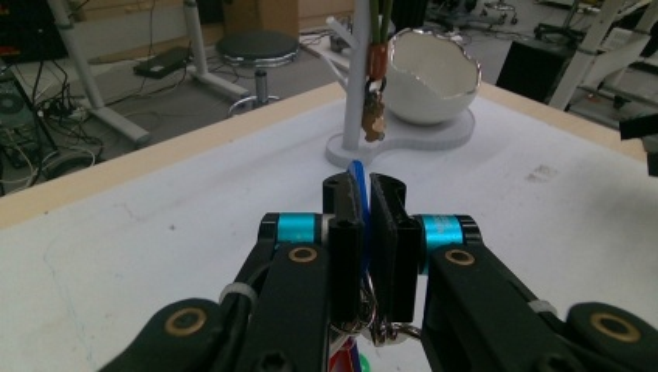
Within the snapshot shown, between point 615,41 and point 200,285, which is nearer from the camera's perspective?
point 200,285

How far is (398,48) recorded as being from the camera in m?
0.442

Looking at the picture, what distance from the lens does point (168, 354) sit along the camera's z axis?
4.8 centimetres

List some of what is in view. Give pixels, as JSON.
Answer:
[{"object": "blue tag", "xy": [357, 175]}]

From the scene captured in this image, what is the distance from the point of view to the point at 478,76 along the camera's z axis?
0.436m

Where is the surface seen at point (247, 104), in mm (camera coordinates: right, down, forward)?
(-401, -399, 1652)

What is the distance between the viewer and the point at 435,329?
0.244 feet

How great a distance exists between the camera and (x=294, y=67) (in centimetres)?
224.4

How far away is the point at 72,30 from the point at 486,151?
1.624 metres

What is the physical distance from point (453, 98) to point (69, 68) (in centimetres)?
227.2

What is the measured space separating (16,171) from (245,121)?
1.328m

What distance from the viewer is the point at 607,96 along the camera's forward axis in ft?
7.062

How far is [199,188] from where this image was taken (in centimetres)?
35.6

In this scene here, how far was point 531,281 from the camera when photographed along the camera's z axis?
0.957ft

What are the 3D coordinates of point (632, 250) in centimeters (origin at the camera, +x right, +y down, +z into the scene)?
(29.6, 6.3, 32.6)

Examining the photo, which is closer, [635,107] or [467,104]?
[467,104]

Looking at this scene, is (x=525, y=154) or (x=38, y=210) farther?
(x=525, y=154)

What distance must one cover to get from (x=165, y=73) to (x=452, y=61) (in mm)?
2005
